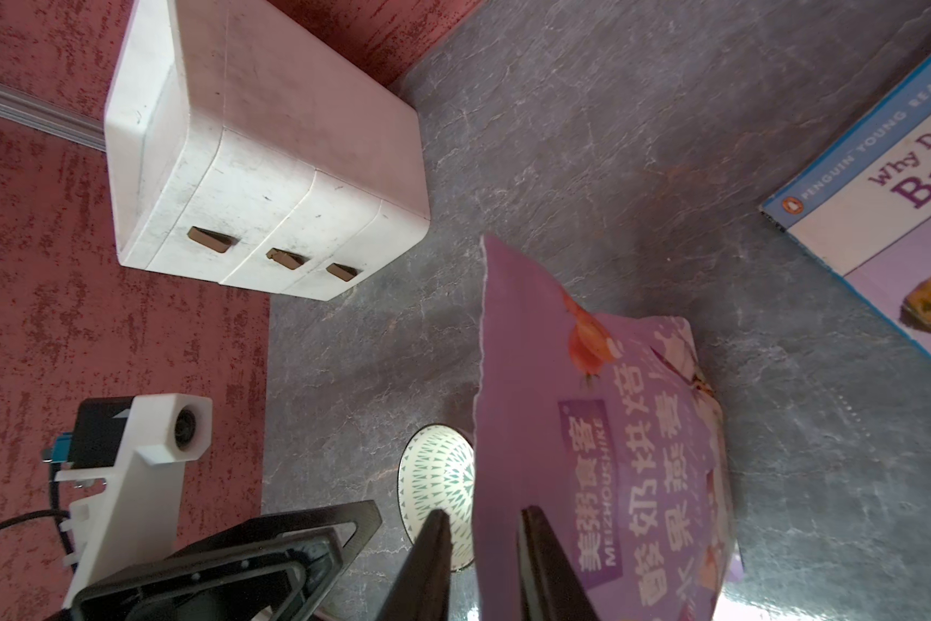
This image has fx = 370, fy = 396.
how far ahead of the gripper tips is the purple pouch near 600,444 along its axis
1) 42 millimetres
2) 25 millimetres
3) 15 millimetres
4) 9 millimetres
1
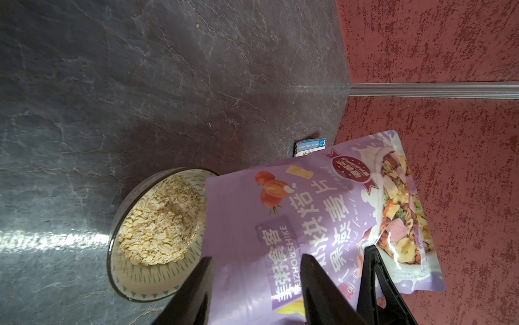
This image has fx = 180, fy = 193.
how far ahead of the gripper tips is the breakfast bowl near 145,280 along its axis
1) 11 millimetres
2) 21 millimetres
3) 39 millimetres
3
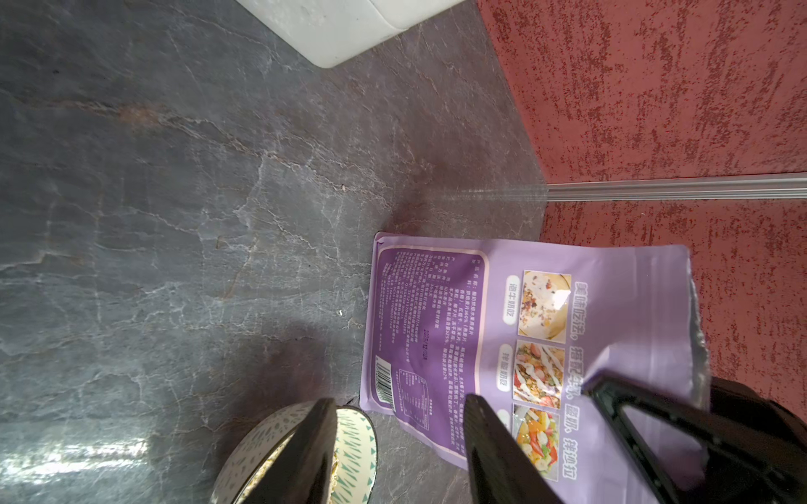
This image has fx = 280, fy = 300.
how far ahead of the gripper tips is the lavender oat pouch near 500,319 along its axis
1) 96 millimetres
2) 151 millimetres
1
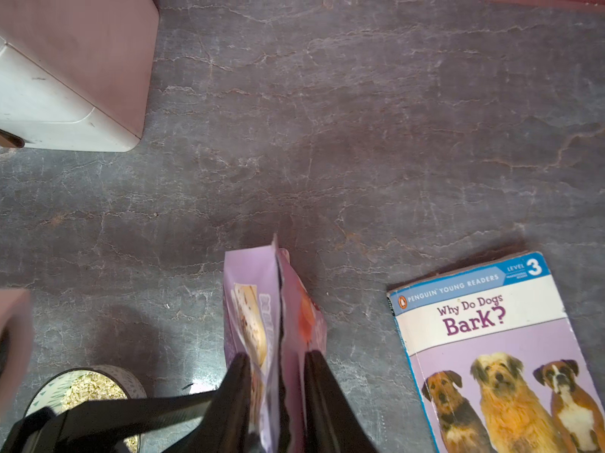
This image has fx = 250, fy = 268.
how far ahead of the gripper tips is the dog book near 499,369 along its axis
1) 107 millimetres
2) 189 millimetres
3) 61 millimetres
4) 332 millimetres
1
